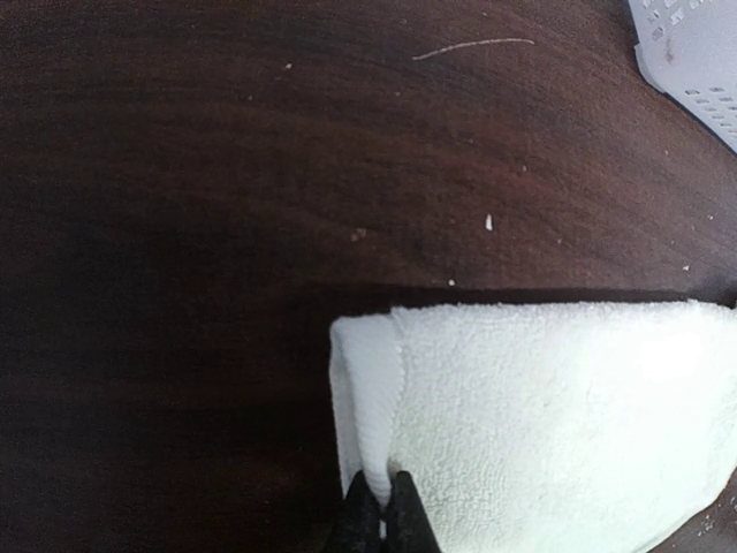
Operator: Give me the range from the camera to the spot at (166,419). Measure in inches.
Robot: 3.2 inches.
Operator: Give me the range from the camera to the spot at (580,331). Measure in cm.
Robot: 11.3 centimeters.
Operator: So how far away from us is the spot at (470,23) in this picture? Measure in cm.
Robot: 10.8 centimeters.
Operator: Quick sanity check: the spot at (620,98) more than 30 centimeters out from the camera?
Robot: No.
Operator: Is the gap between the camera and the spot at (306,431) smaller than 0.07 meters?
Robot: No.
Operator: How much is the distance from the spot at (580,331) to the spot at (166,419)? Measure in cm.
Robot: 12.3 centimeters.
